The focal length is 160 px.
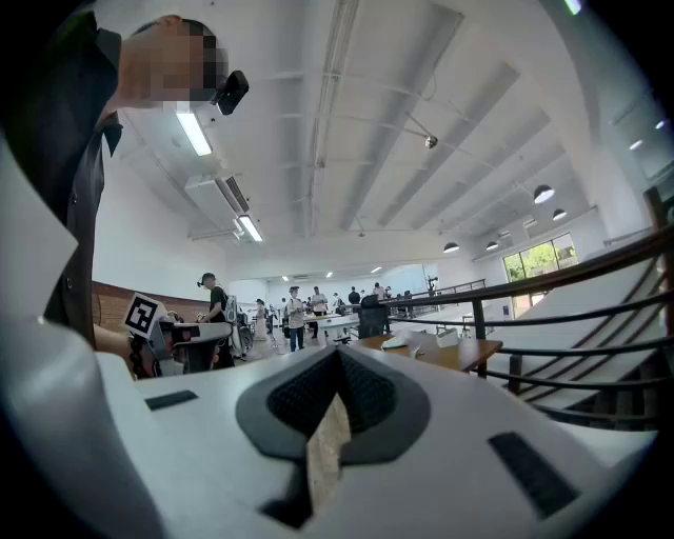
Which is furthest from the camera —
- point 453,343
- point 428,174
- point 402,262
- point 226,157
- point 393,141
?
point 402,262

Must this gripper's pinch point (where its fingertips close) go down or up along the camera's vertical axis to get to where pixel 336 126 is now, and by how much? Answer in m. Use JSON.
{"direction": "up", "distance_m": 2.157}

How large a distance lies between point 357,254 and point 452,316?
4519mm

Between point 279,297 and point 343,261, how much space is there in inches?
99.79

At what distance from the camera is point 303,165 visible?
8.005ft

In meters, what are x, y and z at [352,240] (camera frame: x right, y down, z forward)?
(0.527, -0.816, 5.231)

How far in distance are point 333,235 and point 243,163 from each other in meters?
3.412

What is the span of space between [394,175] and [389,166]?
0.343 meters

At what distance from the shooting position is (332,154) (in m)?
2.466

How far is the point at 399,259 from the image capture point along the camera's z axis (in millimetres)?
5321

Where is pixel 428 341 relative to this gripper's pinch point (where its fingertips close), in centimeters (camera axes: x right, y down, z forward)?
(62.9, 47.0, 82.0)

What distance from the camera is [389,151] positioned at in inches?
92.74

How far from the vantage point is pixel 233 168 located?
84.91 inches

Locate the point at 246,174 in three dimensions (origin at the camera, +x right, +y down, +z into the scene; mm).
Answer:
(-1594, -1617, 2375)

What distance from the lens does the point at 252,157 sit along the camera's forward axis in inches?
82.35

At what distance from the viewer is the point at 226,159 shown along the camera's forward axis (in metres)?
1.947

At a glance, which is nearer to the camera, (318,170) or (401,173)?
(318,170)

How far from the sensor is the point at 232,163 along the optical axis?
2062mm

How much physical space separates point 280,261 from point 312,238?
4.079 feet

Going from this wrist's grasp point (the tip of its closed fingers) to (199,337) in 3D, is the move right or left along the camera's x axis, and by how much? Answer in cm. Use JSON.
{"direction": "left", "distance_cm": 23.1}

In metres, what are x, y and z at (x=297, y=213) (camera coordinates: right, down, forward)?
(-1.003, -1.332, 3.900)

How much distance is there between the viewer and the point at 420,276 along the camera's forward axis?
560.8 centimetres

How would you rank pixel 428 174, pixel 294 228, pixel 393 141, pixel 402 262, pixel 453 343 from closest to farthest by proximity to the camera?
pixel 453 343 → pixel 393 141 → pixel 428 174 → pixel 294 228 → pixel 402 262

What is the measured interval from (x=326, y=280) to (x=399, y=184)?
3.682 m

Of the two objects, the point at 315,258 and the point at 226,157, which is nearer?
the point at 226,157

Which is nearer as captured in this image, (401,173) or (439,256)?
(401,173)

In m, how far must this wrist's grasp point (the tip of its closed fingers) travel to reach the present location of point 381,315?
1.900
